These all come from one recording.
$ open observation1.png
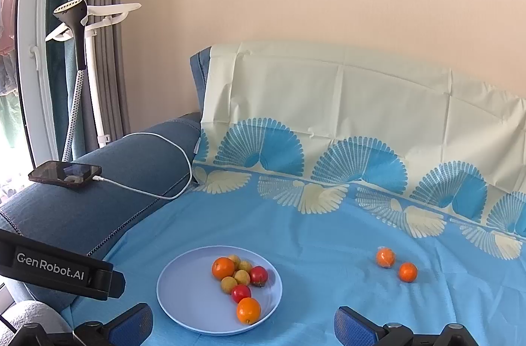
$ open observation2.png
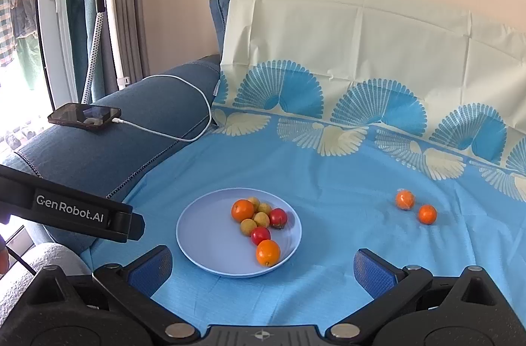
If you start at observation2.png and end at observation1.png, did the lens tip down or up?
up
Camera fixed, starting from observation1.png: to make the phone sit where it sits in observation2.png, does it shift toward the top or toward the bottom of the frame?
toward the top
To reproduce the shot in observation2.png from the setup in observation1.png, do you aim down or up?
down
